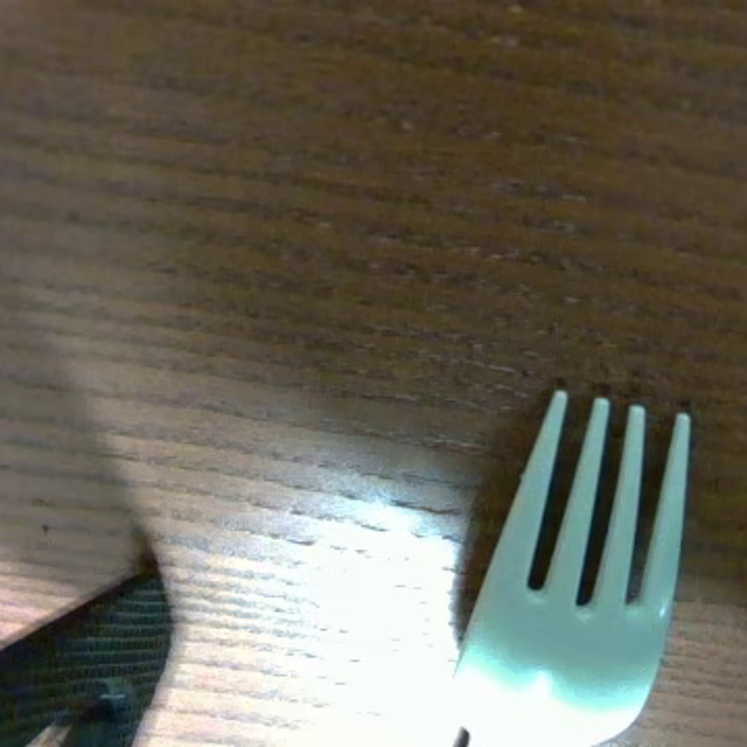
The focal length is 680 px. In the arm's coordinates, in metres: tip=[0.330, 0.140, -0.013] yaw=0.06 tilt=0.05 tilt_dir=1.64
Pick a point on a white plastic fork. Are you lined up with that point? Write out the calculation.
White plastic fork: at (561, 656)
Where the gripper would land: (450, 612)
Gap right in the image ≈ 0.013 m
Gap up in the image ≈ 0.003 m
Image right, in the arm's axes = (cos(yaw), sin(yaw)) = (cos(0.06), sin(0.06)) = (0.998, 0.060)
Image up, in the arm's axes = (-sin(yaw), cos(yaw)) = (-0.060, 0.998)
Move = gap right × image right + gap up × image up = 0.013 × (0.998, 0.060) + 0.003 × (-0.060, 0.998) = (0.013, 0.004) m
New position = tip + move = (0.330, 0.140) + (0.013, 0.004) = (0.343, 0.144) m
Distance to move = √(0.013² + 0.004²) = 0.014 m
Lined up (within 0.02 m)? 0.014 < 0.02, so yes
